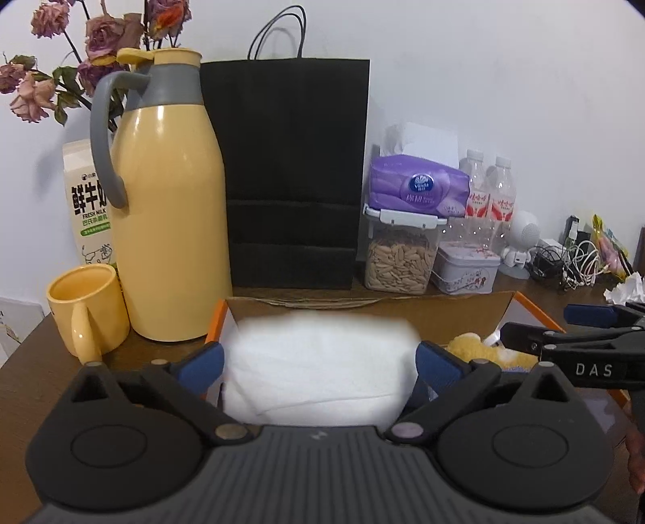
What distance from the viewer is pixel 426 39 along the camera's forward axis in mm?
392

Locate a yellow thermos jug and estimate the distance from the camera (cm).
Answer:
(167, 210), 25.4 cm

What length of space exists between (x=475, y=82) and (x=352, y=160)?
1.061 feet

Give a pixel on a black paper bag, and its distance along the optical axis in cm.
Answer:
(294, 173), 38.5 cm

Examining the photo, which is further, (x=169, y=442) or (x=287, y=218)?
(x=287, y=218)

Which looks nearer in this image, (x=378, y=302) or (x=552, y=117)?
(x=378, y=302)

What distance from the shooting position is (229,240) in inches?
16.43

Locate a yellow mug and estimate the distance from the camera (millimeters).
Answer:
(87, 306), 235 millimeters

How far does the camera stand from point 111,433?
1.89 inches

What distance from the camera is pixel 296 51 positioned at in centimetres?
40.0

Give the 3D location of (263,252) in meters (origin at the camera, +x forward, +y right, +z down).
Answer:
(0.425, -0.082, -0.025)

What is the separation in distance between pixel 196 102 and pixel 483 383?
32.4cm

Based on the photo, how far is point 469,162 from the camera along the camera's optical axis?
1.556ft

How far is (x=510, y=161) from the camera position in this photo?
461 millimetres

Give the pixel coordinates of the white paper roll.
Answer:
(319,371)

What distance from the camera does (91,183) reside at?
0.308m

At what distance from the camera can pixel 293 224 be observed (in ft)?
1.351

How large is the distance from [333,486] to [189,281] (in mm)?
285

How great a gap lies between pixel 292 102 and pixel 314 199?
13.6 cm

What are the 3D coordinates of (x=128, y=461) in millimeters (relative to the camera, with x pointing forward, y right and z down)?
(42, -38, 38)

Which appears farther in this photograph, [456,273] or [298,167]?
[456,273]
